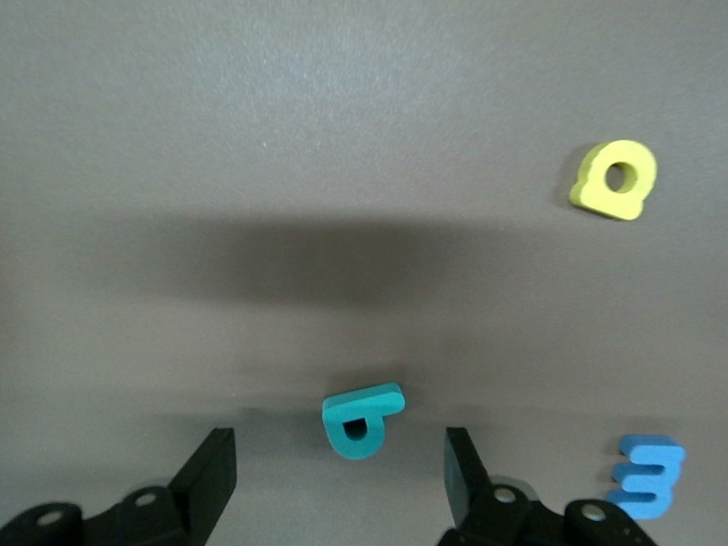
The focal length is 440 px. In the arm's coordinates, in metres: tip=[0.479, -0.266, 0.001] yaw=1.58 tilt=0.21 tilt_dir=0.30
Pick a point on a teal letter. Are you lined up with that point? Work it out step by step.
Teal letter: at (363, 421)
Where the gripper would land: (339, 443)
Offset right in the picture ≈ 0.009 m
Offset up in the picture ≈ 0.005 m
Picture right, in the arm's axes = (cos(yaw), sin(yaw)) = (cos(1.58), sin(1.58)) = (-0.009, 1.000)
Picture up, in the arm's axes = (-sin(yaw), cos(yaw)) = (-1.000, -0.009)
Move = offset right * picture right + offset up * picture up = 0.009 * (-0.009, 1.000) + 0.005 * (-1.000, -0.009) = (-0.005, 0.009) m
Goal = tip + move = (0.479, -0.266) + (-0.005, 0.009) = (0.474, -0.257) m
Distance to move = sqrt((-0.005)^2 + 0.009^2) = 0.010 m
Lined up (within 0.02 m)? 0.010 < 0.02, so yes
